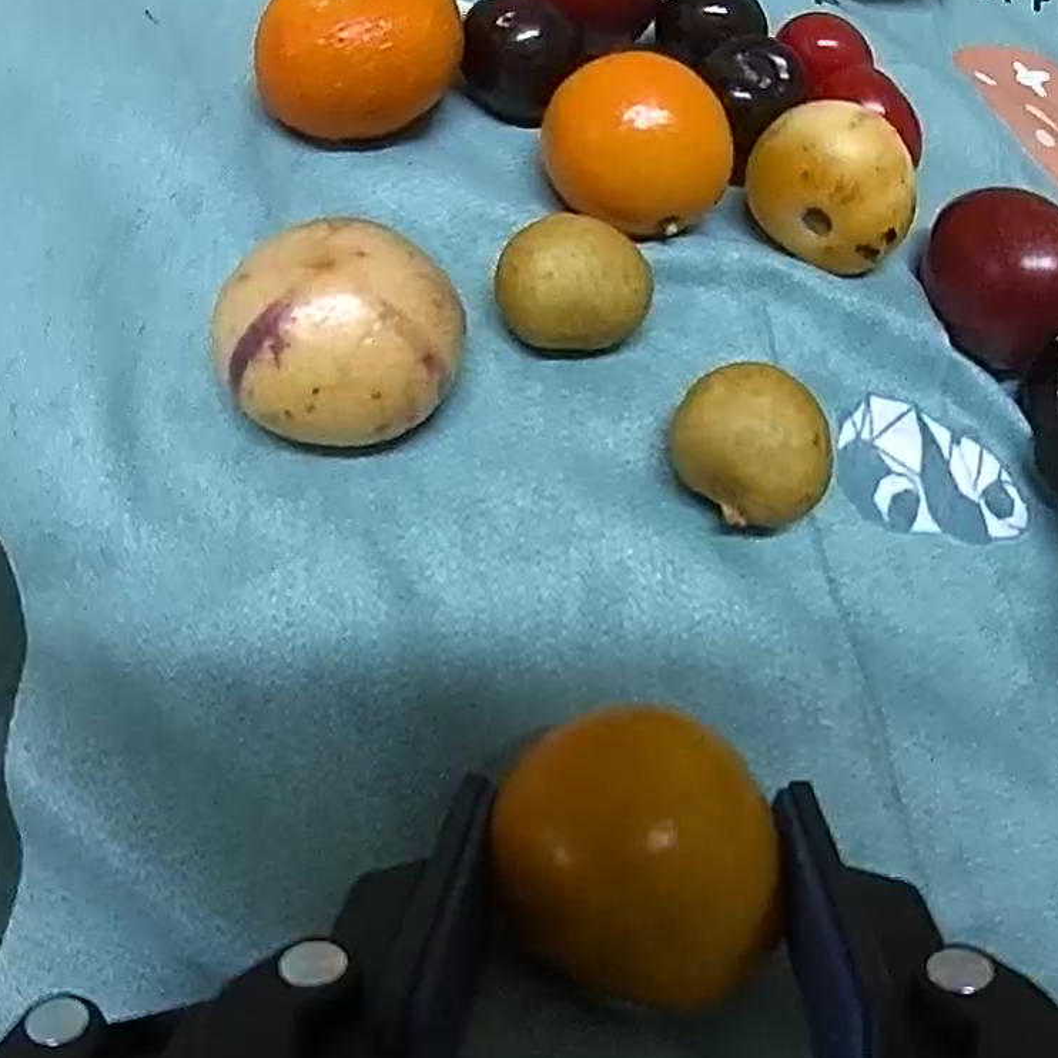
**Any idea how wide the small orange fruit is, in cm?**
3.5 centimeters

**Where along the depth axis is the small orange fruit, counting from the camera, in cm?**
9.4 centimeters

